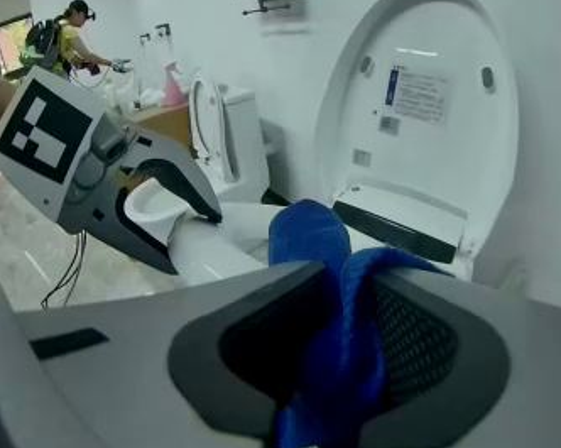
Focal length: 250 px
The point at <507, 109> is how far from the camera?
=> About 28.6cm.
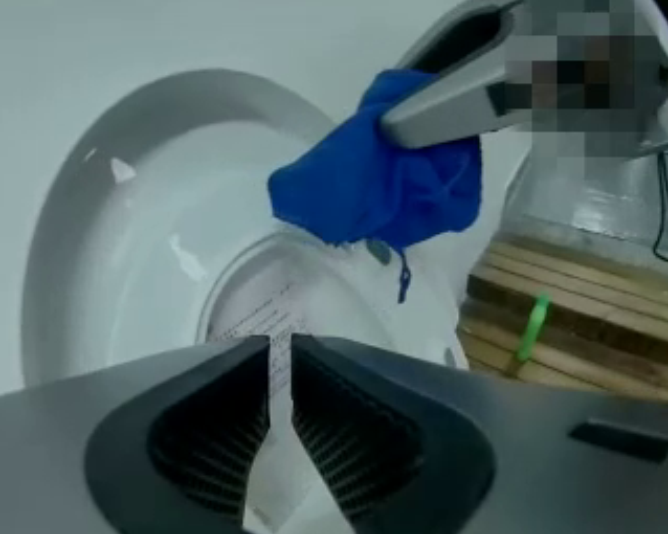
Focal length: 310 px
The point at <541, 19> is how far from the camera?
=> About 10.7cm.
